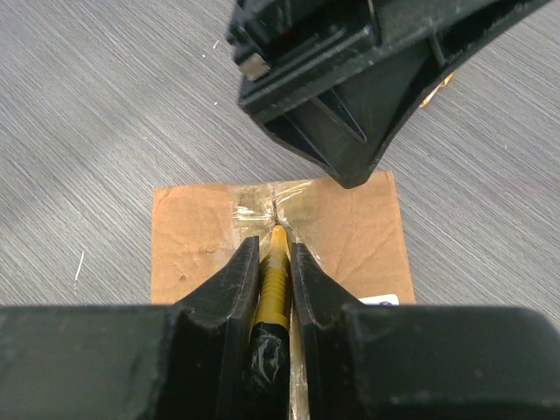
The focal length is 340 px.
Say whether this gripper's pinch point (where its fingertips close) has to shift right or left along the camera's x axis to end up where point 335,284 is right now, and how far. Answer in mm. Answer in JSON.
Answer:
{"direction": "right", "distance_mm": 18}

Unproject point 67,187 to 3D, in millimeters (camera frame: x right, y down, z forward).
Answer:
(-191, -20, 304)

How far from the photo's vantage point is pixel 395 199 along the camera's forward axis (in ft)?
0.665

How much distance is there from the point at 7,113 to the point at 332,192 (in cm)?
32.6

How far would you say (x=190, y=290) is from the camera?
0.190 meters

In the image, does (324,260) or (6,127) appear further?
(6,127)

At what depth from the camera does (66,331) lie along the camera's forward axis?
0.032 metres

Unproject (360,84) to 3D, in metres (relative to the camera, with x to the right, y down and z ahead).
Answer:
(0.029, -0.045, 0.123)

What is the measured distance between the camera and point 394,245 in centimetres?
19.6

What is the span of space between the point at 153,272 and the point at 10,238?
0.628ft

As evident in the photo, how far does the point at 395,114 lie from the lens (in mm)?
133

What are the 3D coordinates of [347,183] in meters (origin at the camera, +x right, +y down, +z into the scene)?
(0.033, -0.013, 0.171)

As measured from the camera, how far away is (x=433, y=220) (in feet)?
0.966

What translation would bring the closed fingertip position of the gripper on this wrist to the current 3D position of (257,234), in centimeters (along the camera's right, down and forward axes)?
(-1.1, -0.3, 4.9)

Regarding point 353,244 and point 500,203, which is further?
point 500,203

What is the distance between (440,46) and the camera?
0.103m

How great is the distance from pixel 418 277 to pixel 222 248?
17.4 centimetres

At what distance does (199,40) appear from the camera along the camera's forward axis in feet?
1.124

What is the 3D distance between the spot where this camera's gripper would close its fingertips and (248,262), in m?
0.037

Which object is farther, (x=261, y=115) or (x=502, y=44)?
(x=502, y=44)

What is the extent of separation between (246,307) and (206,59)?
316 millimetres

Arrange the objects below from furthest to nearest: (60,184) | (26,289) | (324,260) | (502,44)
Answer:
1. (502,44)
2. (60,184)
3. (26,289)
4. (324,260)

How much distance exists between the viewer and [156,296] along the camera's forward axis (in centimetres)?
19.0

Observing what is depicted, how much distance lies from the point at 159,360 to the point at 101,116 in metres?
0.344

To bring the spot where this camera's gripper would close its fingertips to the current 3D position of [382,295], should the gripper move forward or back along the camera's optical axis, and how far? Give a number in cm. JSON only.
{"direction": "forward", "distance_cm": 4.0}

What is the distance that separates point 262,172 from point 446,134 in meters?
0.174

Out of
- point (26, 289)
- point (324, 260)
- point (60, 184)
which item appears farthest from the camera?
point (60, 184)
